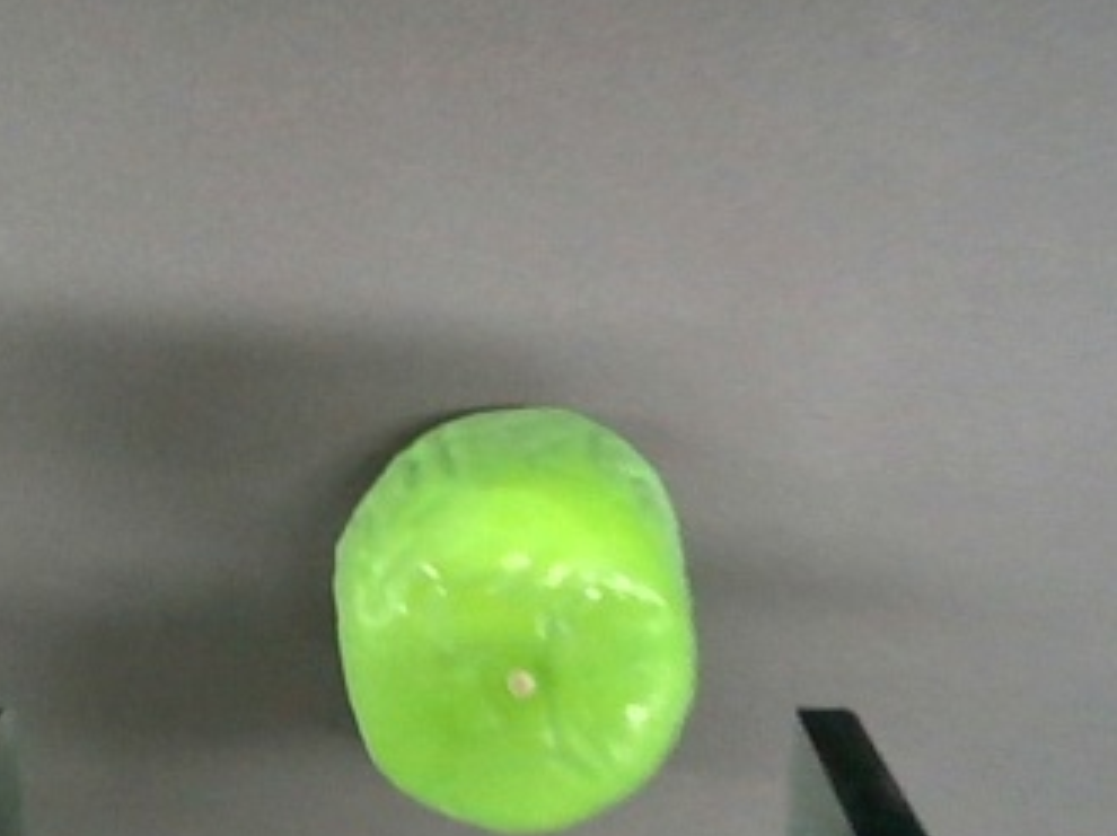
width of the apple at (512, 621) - 6.2 cm
